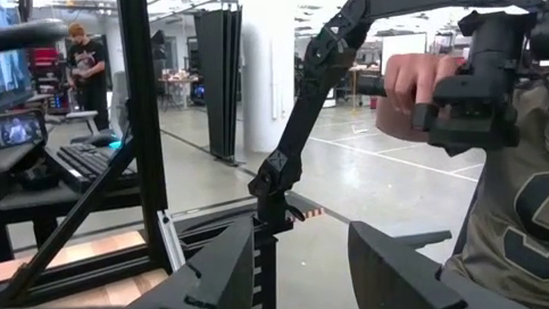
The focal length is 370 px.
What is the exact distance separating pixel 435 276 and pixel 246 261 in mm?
41

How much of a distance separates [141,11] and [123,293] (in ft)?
1.408

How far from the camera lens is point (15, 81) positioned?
1061 mm

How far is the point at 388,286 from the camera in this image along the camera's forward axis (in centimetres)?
7.7

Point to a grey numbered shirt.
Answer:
[541, 225]

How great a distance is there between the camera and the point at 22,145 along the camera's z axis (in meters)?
0.965

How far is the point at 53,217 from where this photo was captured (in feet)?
2.654

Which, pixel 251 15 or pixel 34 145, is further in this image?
pixel 251 15

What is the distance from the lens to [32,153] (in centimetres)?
103.3

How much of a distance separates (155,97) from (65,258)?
0.336 meters

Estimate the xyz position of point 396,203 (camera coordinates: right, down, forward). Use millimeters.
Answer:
(1044, 426, 3152)

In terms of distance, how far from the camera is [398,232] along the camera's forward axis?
0.908 m

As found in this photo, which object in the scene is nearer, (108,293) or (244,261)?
(244,261)

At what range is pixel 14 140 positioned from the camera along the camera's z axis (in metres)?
0.972

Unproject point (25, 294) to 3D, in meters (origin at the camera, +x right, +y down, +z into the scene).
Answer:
(-0.378, 0.213, 0.540)

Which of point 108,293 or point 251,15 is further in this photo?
point 251,15

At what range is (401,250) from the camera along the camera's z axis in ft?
0.275

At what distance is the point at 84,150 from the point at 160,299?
3.676ft
